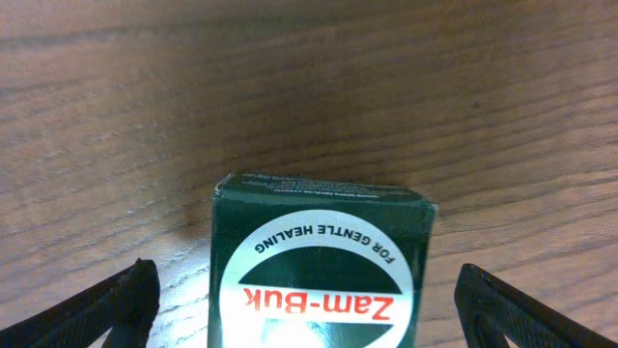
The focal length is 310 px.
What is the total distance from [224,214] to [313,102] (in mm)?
48

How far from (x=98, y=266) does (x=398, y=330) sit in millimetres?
106

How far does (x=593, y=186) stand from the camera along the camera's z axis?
113 mm

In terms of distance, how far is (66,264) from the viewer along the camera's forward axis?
0.114 m

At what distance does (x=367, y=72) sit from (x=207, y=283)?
95mm

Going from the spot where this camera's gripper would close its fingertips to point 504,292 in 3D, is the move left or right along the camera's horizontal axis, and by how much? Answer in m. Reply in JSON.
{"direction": "right", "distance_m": 0.048}

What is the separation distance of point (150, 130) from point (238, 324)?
0.227ft

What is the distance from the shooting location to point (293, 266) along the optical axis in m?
0.087

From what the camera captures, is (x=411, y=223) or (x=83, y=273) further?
(x=83, y=273)

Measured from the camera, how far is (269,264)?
0.285 feet

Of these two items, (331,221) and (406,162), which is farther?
(406,162)

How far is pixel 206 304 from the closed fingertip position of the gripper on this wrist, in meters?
0.046

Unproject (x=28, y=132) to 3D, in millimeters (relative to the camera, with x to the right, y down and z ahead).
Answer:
(-95, -14, 106)

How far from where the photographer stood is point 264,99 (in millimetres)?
106

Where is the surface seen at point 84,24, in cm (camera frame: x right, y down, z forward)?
(-7.2, -4.8, 10.1)

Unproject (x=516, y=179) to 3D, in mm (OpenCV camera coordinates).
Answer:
(76, 2, 112)

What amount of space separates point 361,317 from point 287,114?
6.8cm

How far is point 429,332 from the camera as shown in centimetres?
12.1

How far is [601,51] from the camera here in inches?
4.16

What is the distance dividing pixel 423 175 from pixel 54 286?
14.1 centimetres

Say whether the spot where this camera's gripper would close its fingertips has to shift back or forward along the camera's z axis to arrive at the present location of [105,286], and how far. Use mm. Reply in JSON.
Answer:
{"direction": "back", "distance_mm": 21}

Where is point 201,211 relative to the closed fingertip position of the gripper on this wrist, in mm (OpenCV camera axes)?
(-37, -21, 17)

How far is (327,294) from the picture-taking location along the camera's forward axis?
0.289 feet

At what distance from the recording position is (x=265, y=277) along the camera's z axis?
8.7 centimetres
